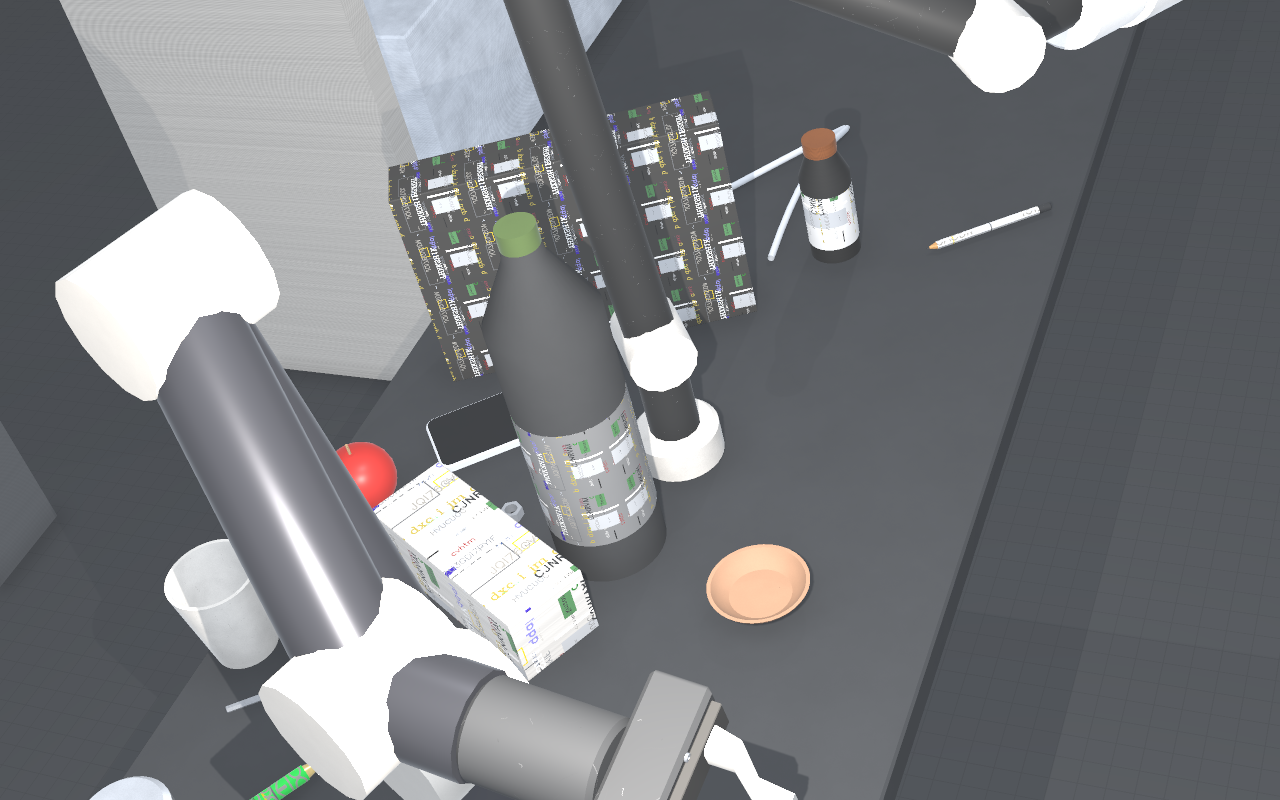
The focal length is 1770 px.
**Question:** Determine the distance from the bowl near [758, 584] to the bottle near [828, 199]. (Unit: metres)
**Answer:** 0.4 meters.

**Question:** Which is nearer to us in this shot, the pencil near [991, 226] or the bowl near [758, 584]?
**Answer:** The bowl.

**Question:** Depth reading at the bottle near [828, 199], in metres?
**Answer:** 1.6 meters.

